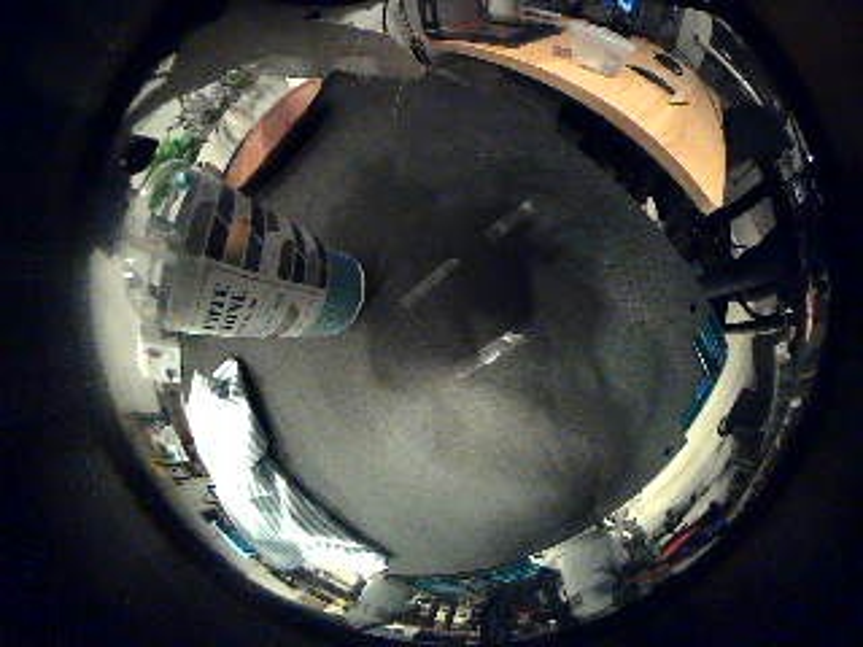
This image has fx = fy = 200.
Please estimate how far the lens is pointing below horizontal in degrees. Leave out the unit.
74
